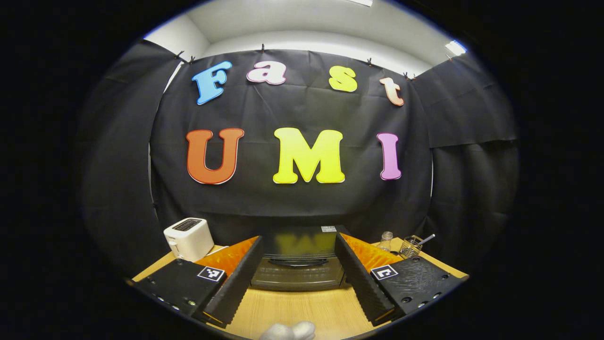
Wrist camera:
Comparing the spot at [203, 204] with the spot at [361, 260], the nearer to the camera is the spot at [361, 260].
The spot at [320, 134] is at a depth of 27 inches.
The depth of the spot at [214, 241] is 22 inches.
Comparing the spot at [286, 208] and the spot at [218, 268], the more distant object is the spot at [286, 208].
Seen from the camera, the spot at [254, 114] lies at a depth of 26 inches.
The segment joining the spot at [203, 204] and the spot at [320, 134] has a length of 26 inches.
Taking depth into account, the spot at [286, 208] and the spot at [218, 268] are 22 inches apart.
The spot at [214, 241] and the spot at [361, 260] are 28 inches apart.
